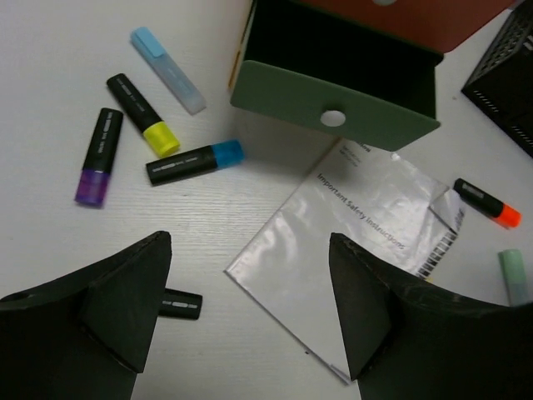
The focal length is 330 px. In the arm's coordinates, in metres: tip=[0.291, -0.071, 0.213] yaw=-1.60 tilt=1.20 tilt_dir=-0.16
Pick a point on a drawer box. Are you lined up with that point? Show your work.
Drawer box: pixel (310, 64)
Where the gripper would land if lowered vertically: (197, 275)
Offset right in the picture ≈ 0.097 m
Offset up in the picture ≈ 0.215 m
Picture right, in the arm's axes = (cos(yaw), sin(yaw)) = (cos(-1.60), sin(-1.60)) = (-0.029, -1.000)
Picture up, in the arm's axes = (-sin(yaw), cos(yaw)) = (1.000, -0.029)
Move = offset right · picture right + offset up · picture up = 0.097 · (-0.029, -1.000) + 0.215 · (1.000, -0.029) = (0.212, -0.103) m
Goal = tip + move = (0.291, -0.071) + (0.212, -0.103) = (0.503, -0.174) m
Length of the move = √(0.212² + (-0.103)²) = 0.236 m
Lined up (within 0.02 m)? 0.236 ≥ 0.02, so no
